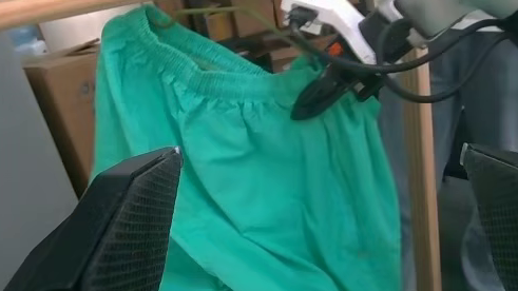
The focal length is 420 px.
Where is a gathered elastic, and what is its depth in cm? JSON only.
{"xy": [178, 54], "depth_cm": 39.9}
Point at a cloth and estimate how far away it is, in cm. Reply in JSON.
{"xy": [286, 235], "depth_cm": 41.4}
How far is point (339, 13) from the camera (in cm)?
34.8
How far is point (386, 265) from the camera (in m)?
0.396
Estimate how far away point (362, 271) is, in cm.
40.0
